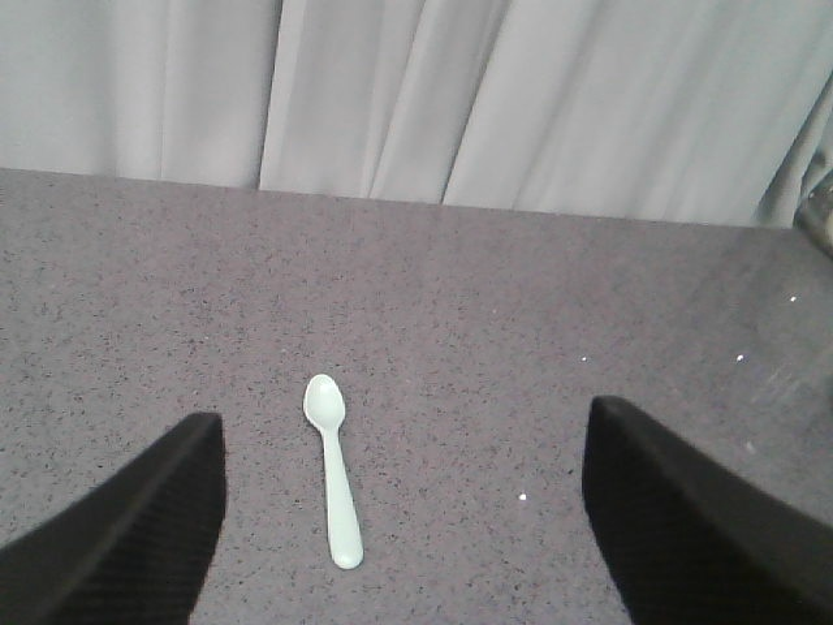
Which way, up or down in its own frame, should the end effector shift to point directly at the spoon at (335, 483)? down
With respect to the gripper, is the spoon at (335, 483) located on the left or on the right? left
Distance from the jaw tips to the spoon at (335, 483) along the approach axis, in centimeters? ~28.3 centimeters
